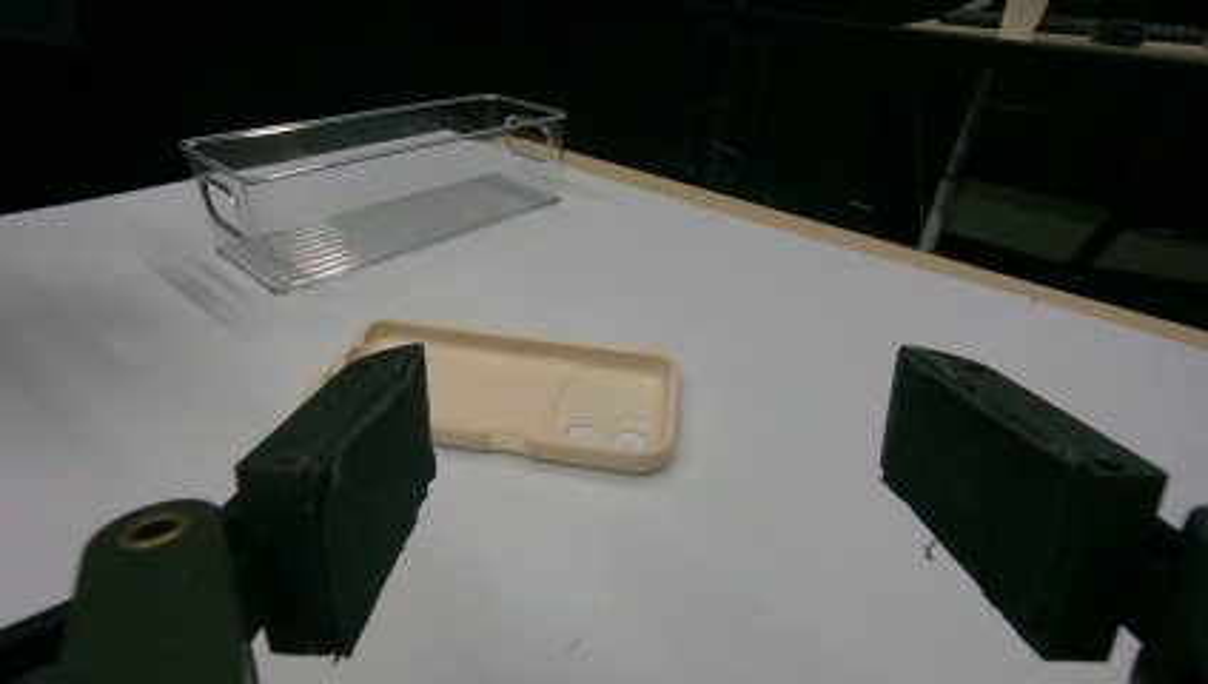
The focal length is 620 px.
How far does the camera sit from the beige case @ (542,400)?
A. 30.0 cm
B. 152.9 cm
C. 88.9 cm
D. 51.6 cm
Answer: A.
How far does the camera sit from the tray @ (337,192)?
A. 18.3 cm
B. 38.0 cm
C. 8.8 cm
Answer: B.
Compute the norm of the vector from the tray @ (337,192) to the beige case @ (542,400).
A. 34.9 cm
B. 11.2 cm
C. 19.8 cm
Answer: C.
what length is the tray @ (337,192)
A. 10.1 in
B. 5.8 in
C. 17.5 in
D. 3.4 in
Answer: A.
